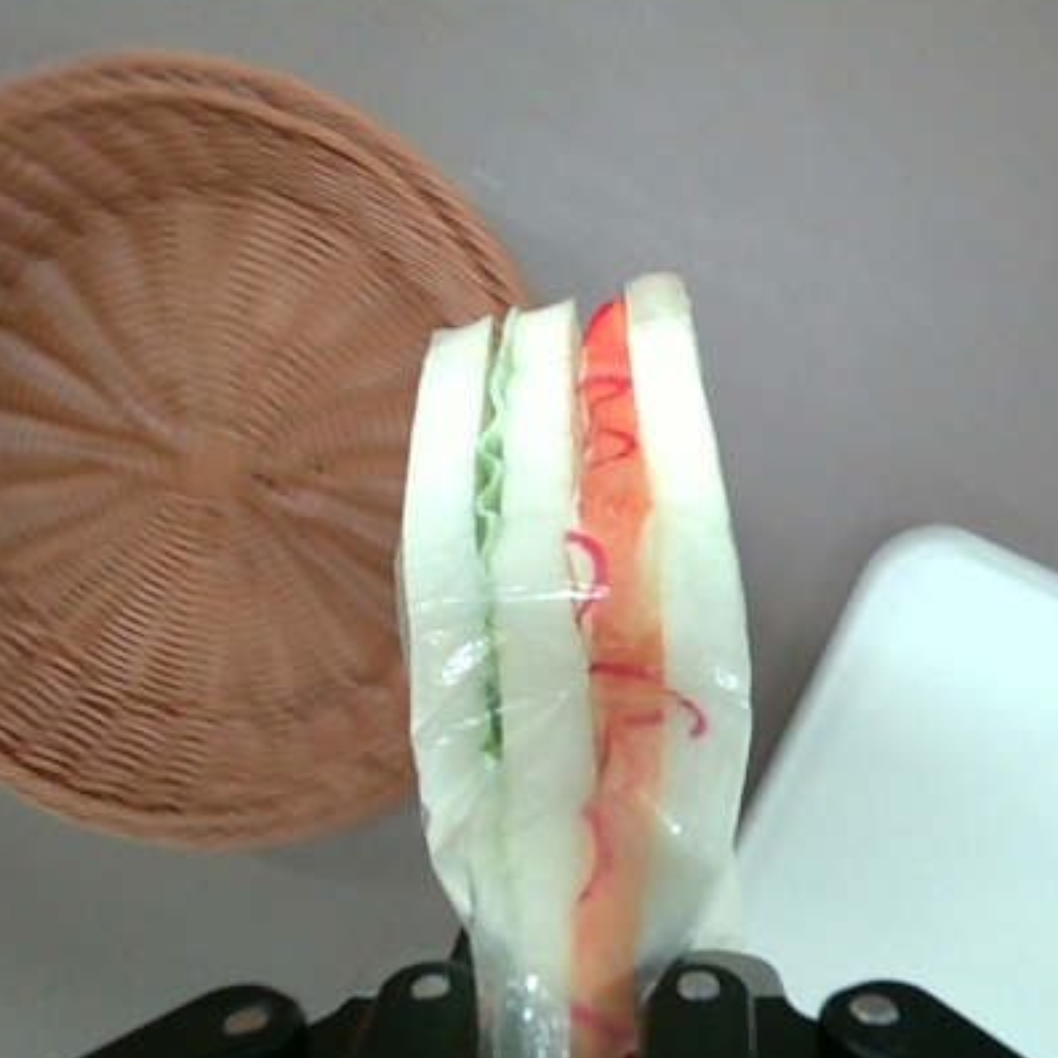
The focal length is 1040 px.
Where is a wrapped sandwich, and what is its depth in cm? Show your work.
Location: (571, 720)
Edges: (414, 751), (749, 728)
Span in the image = sqrt((749 - 414)**2 + (751 - 728)**2) = 336 px
True span ~ 4.6 cm
Distance = focal length * true span / span in the image = 1040 * 4.6 / 336 = 14.2 cm
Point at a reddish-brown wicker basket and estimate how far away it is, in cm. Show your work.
Location: (97, 427)
Edges: (48, 807), (228, 64)
Span in the image = sqrt((228 - 48)**2 + (807 - 64)**2) = 764 px
True span ~ 28.6 cm
Distance = focal length * true span / span in the image = 1040 * 28.6 / 764 = 38.9 cm
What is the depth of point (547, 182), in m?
0.415
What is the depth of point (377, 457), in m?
0.419
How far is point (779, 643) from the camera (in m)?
0.445
